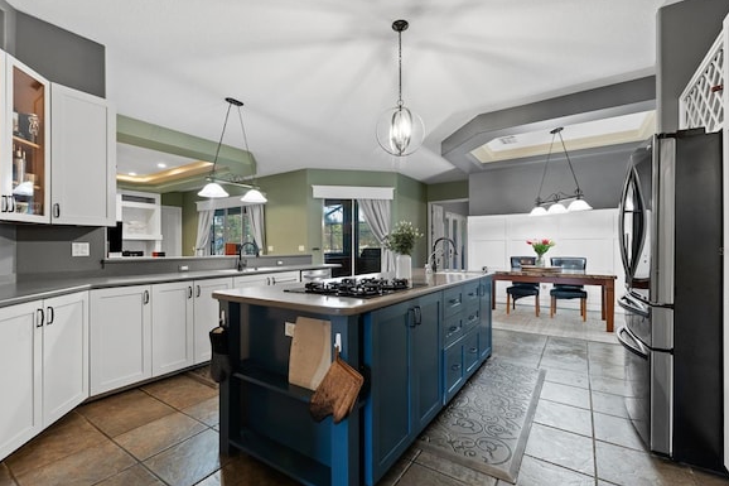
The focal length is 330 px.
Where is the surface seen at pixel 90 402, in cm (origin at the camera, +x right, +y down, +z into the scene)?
(-204, 118, 239)

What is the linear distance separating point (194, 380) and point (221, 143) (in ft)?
12.2

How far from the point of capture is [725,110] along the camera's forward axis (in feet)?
5.34

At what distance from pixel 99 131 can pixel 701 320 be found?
164 inches

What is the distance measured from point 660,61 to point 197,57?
3.57 metres

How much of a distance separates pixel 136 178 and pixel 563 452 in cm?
904

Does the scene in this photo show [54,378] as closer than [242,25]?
Yes

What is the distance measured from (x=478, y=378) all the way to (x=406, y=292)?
1619mm

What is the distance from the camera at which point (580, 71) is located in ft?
10.7

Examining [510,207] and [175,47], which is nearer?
[175,47]

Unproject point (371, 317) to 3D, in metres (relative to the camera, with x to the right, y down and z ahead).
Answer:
(0.03, 0.33, 1.45)

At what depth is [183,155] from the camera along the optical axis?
5060mm

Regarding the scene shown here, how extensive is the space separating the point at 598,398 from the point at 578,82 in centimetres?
303

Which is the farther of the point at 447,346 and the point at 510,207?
the point at 510,207

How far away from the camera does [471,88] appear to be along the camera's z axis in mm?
3560

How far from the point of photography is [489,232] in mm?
6847

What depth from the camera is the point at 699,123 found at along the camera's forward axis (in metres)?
2.00

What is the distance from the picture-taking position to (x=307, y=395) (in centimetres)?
147

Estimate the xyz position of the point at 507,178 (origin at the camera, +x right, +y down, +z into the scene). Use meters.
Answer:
(2.94, -1.31, 6.81)

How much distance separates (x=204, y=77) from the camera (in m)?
3.23

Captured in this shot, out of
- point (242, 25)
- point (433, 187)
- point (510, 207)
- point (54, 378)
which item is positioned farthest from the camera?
point (433, 187)

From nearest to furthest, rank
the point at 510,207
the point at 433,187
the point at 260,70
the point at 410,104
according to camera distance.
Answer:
the point at 260,70
the point at 410,104
the point at 510,207
the point at 433,187

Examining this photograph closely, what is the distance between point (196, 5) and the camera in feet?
7.47
